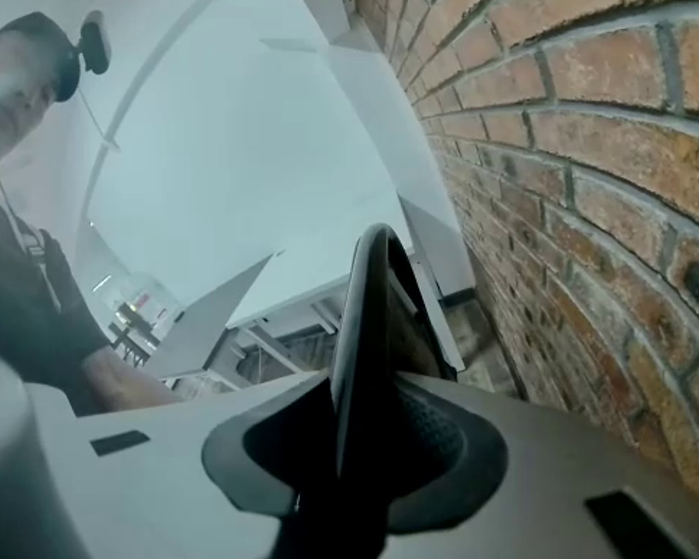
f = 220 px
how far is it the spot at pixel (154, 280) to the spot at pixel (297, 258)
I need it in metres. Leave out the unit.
1.605
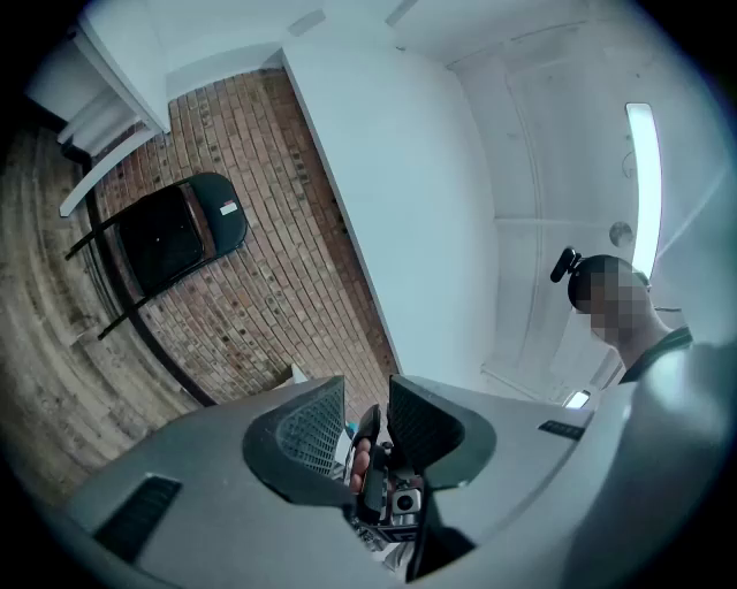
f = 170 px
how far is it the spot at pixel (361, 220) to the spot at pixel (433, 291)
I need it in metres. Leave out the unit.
0.765
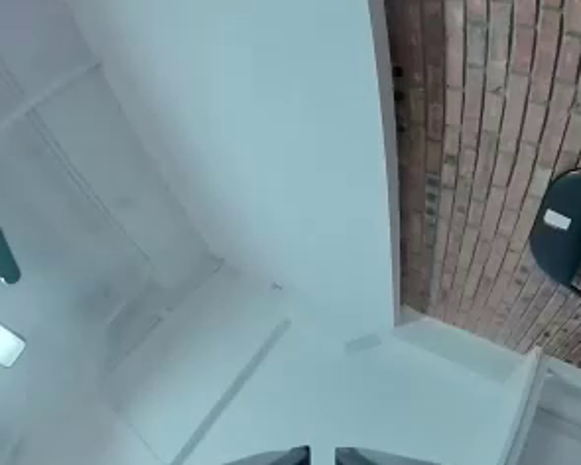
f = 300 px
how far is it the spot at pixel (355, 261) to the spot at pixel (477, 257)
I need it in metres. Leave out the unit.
0.527
